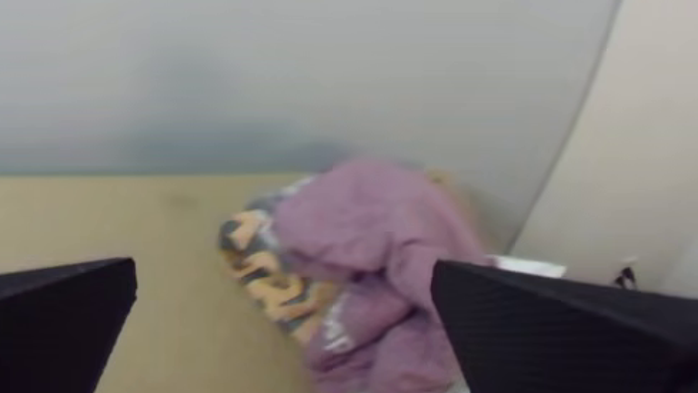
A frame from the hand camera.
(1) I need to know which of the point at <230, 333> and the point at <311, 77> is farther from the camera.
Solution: point at <311, 77>
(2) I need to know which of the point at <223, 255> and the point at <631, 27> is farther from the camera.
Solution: point at <631, 27>
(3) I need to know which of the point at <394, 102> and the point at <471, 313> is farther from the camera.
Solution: point at <394, 102>
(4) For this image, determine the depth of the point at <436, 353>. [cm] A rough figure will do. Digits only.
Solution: 28
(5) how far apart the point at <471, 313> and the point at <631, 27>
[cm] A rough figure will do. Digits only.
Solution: 73
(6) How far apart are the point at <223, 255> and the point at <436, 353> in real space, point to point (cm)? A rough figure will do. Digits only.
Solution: 21
